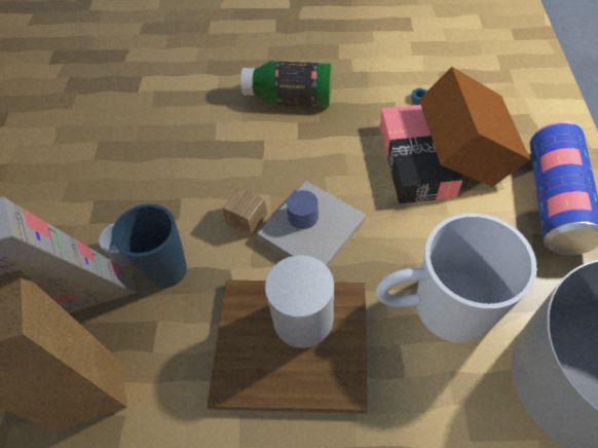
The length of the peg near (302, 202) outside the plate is 2.3 centimeters.
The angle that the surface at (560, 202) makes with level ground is 41°.
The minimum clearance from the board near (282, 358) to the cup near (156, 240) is 4.1 centimeters.
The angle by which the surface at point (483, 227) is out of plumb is 4°.
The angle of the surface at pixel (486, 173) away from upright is 0°.
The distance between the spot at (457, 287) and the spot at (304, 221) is 15.7 centimeters.
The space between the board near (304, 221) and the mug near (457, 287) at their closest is 6.6 centimeters.
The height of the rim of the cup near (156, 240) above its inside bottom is 6.8 centimeters.
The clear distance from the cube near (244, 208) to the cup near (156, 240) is 5.1 centimeters.
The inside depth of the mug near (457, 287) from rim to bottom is 8.3 centimeters.
